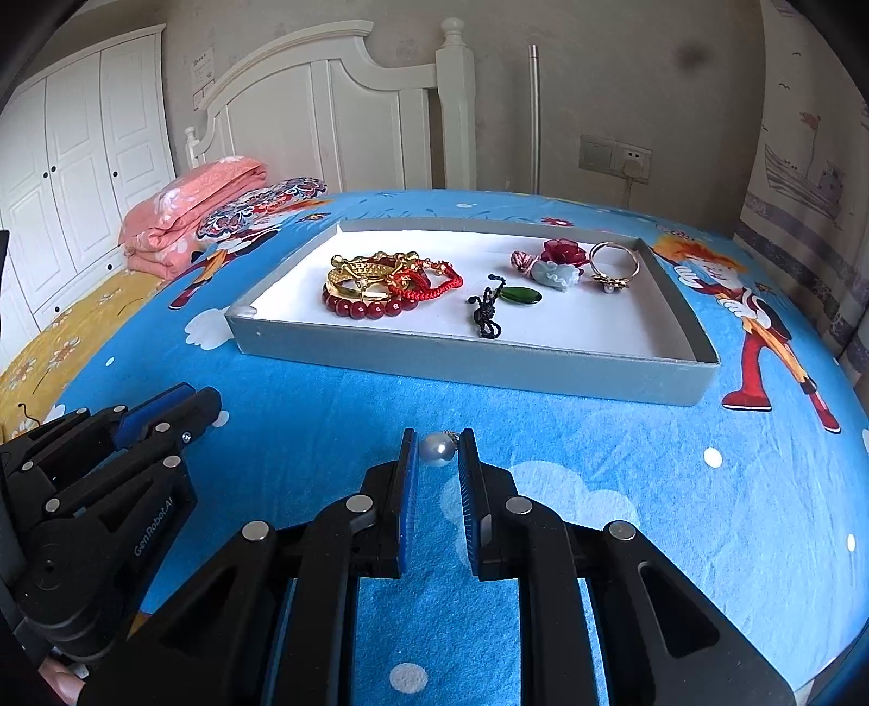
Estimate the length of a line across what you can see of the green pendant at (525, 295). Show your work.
Physical size ≈ 2.9 cm
Edges: (500, 291), (542, 298)
Size in the image = √((542 − 500)² + (298 − 291)²) = 43 px
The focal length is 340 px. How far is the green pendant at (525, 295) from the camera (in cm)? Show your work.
Distance from the camera = focal length × physical size / size in the image = 340 × 2.9 / 43 = 22.9 cm
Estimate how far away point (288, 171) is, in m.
1.008
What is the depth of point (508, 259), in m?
0.274
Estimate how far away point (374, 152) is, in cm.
83.6
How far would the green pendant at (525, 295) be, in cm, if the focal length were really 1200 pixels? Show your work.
Distance from the camera = focal length × physical size / size in the image = 1200 × 2.9 / 43 = 80.9 cm
